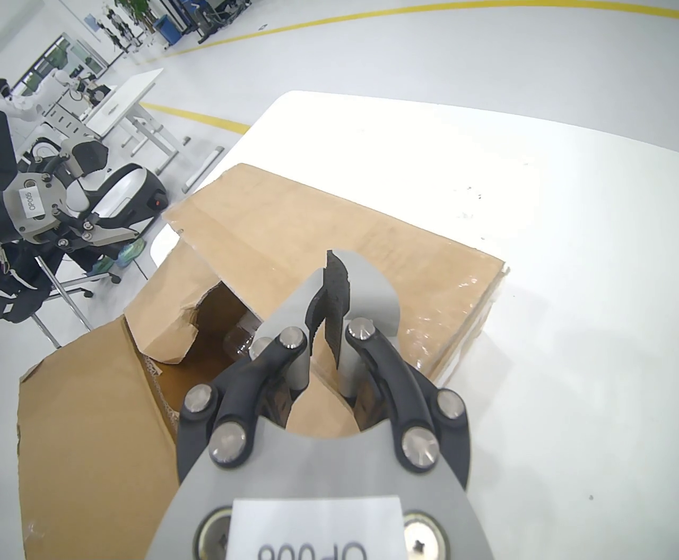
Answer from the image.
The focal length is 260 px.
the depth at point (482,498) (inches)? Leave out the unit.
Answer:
8.5
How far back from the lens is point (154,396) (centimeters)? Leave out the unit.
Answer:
21.9
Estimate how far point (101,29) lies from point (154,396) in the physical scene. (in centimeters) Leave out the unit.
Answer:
766.3
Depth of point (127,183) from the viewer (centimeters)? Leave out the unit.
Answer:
179.6
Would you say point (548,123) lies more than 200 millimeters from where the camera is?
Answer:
yes
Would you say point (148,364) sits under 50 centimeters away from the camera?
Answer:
yes
